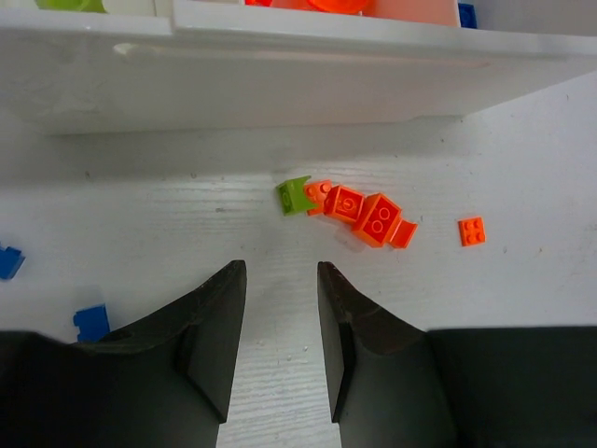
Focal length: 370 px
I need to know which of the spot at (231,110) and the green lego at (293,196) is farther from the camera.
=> green lego at (293,196)
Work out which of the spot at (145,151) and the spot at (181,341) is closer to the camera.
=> spot at (181,341)
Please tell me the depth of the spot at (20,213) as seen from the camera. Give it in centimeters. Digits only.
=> 14.6
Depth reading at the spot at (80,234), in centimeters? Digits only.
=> 15.2
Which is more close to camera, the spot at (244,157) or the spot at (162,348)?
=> spot at (162,348)
